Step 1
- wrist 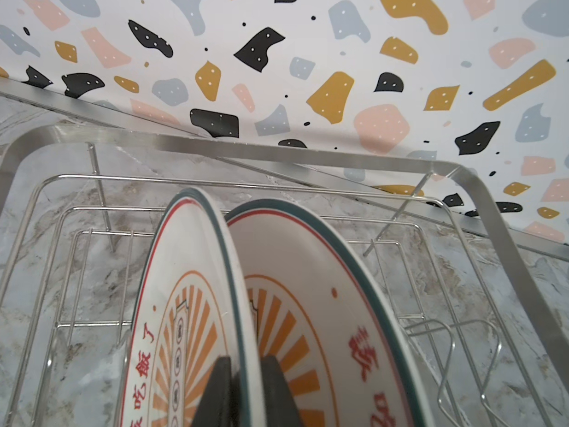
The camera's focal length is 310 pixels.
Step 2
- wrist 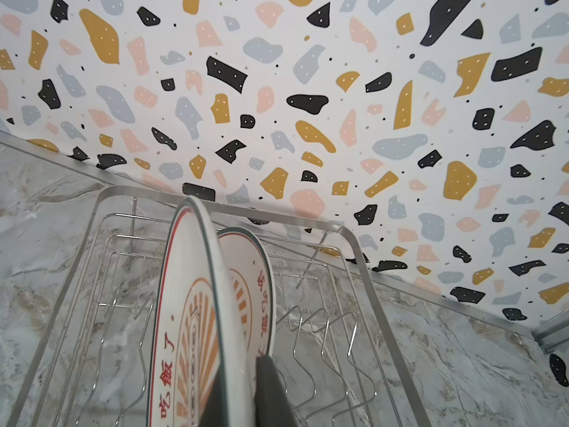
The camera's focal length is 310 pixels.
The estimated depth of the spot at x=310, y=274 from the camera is 49.1 cm.
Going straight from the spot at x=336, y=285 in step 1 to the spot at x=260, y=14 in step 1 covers 22.7 cm.
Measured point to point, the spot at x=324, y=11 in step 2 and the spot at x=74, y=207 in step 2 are 38.9 cm apart.
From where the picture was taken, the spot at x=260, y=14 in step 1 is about 24.8 cm away.
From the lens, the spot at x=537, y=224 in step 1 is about 43.0 cm away.
